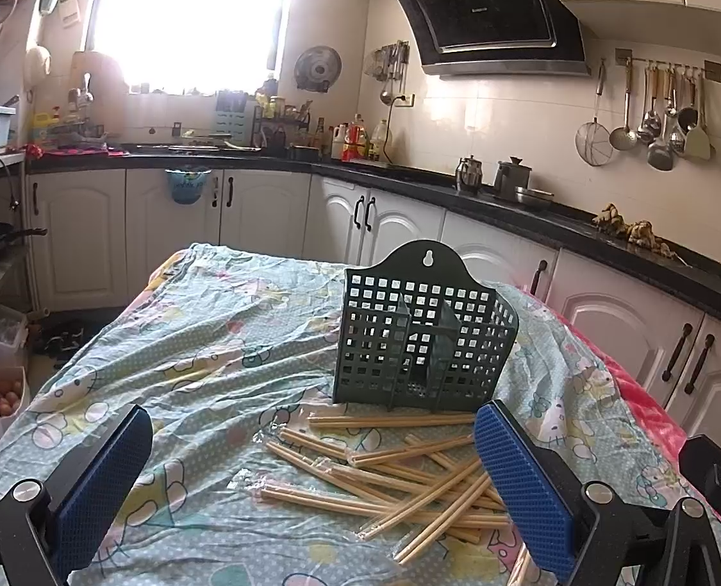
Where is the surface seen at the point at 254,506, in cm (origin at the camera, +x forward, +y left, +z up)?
(24.8, 7.2, -15.5)

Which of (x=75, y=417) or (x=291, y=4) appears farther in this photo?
(x=291, y=4)

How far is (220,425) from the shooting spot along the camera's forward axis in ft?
1.039

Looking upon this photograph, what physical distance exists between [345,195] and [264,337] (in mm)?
1159

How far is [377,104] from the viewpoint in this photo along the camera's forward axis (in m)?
2.156

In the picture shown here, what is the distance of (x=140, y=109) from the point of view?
1658mm

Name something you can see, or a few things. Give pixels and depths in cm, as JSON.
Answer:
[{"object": "dark green slotted utensil basket", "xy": [420, 341], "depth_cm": 38.4}, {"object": "light blue cartoon cloth", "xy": [206, 357], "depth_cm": 41.0}]

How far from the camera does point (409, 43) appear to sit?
6.230 feet

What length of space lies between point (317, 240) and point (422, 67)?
103.8 cm

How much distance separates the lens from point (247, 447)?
1.007 feet

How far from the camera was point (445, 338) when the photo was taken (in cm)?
37.4

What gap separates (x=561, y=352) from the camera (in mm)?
561

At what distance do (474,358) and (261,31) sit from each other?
7.497ft

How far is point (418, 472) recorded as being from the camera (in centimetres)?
30.9

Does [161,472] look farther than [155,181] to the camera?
No

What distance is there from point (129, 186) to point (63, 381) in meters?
1.256

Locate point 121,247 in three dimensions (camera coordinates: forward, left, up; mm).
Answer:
(1369, 948, 189)

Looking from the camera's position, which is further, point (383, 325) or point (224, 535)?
point (383, 325)
